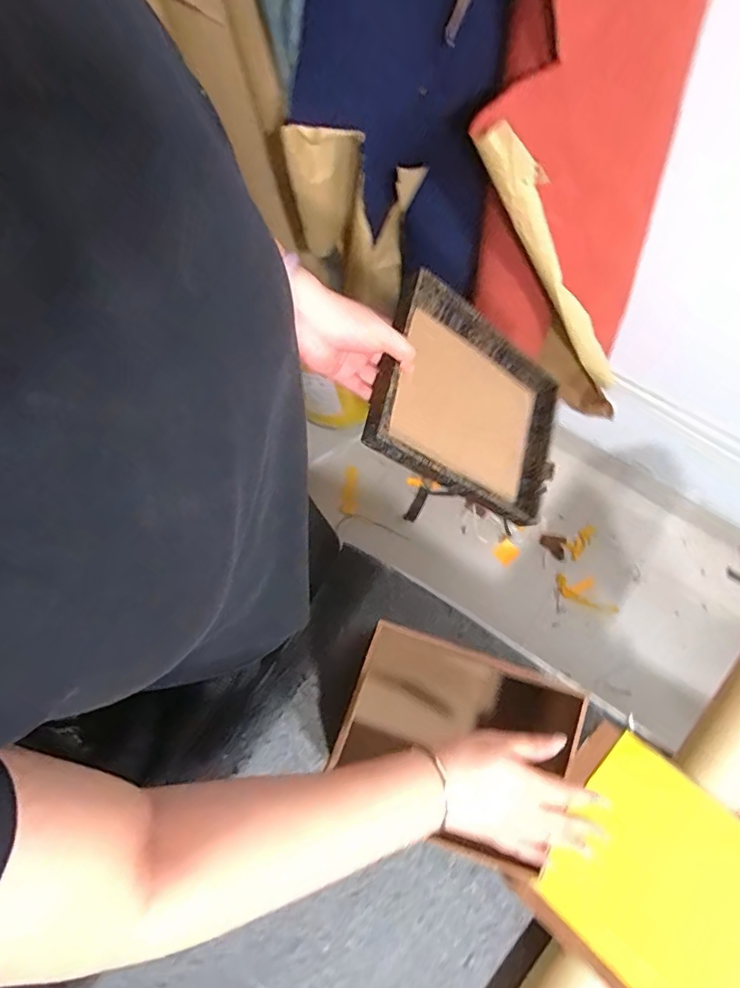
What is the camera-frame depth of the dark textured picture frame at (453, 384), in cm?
64.2
